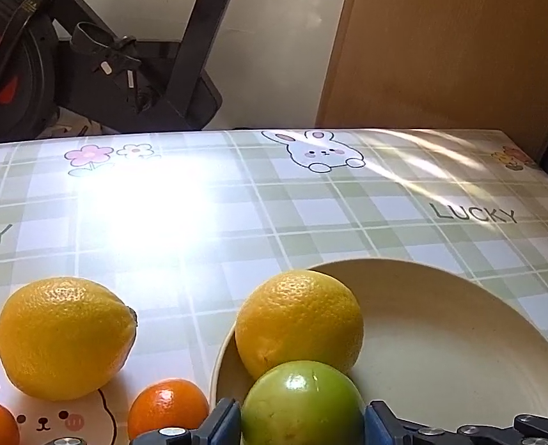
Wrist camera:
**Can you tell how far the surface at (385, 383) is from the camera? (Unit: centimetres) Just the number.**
22.5

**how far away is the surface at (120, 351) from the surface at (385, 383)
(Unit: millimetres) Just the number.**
130

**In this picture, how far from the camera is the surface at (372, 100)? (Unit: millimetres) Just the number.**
593

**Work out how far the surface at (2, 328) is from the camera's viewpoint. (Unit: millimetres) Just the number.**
173

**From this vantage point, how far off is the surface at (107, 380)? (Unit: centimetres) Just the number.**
19.4

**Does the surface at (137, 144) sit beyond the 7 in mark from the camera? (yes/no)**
yes

